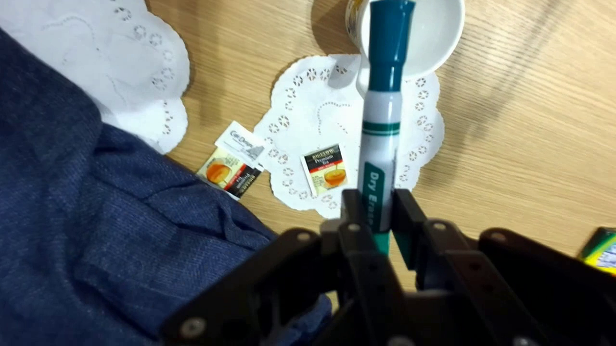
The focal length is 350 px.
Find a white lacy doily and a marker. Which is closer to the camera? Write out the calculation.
White lacy doily: pixel (99, 39), depth ~ 33.9 cm
Marker: pixel (383, 149), depth ~ 15.6 cm
Comparison: 15.6 < 33.9
Closer to the camera: marker
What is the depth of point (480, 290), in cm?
8.8
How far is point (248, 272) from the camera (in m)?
0.10
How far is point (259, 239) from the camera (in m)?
0.45
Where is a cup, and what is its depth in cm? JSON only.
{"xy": [437, 23], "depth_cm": 33.4}
